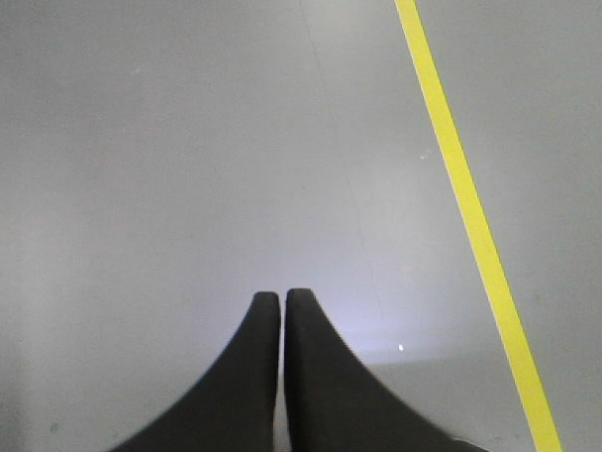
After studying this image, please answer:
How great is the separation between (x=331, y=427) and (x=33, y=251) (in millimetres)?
1263

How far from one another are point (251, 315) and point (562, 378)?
109.1cm

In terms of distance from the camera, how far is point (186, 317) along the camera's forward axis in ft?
3.58

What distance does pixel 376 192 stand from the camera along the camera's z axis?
1.02 meters

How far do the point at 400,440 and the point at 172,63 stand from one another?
4.159 feet

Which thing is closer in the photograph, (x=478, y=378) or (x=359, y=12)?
(x=478, y=378)

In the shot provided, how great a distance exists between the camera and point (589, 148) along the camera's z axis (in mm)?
1183

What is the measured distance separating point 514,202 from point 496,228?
0.09 m

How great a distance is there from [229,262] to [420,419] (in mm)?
1026

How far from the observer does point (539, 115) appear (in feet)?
3.90

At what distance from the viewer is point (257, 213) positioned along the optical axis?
1.05 m

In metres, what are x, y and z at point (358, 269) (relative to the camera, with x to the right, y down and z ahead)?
(0.114, 0.085, 0.979)

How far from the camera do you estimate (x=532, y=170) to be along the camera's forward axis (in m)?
1.14

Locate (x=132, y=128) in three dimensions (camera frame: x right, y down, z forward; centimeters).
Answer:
(-41.1, -23.7, 116.9)

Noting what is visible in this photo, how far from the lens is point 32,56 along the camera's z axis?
1.28 meters

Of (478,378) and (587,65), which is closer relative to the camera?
(478,378)

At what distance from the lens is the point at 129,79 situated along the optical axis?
120.3cm

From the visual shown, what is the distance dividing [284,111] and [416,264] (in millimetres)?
442

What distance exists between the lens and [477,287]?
107.3 cm

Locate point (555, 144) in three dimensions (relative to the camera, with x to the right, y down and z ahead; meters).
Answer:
(0.598, -0.193, 1.171)

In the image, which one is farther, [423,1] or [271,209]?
[423,1]
